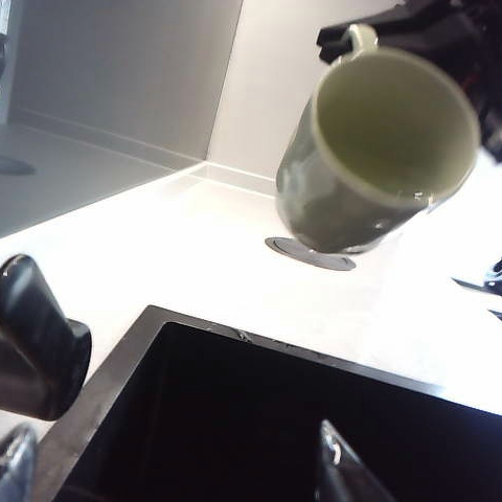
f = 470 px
What left-right shift would put the TCP in line with the mug? (Unit: inches)
4.3 right
How far forward along the gripper's axis does the mug sit relative to the gripper's fingertips? (Unit: inches) Digits only.
9.1
